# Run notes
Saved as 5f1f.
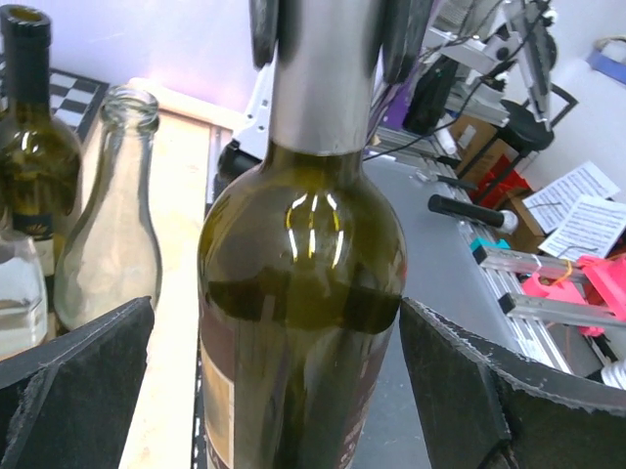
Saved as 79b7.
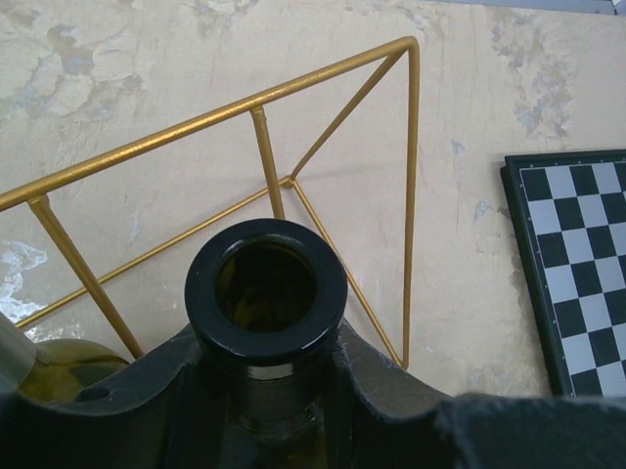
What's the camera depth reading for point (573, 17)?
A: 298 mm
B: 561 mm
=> B: 561 mm
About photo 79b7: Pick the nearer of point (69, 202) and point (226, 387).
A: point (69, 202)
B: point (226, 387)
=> B: point (226, 387)
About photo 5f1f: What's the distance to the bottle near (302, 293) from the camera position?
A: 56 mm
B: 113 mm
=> B: 113 mm
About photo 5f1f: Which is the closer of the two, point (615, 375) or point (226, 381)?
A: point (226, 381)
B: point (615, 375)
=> A: point (226, 381)
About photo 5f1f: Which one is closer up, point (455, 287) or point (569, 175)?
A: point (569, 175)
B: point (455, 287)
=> B: point (455, 287)
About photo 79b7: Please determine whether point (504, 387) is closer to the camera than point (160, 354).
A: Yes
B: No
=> B: No
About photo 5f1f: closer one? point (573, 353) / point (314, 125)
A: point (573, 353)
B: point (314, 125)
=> B: point (314, 125)
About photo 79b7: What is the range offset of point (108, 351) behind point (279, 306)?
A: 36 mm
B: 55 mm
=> B: 55 mm
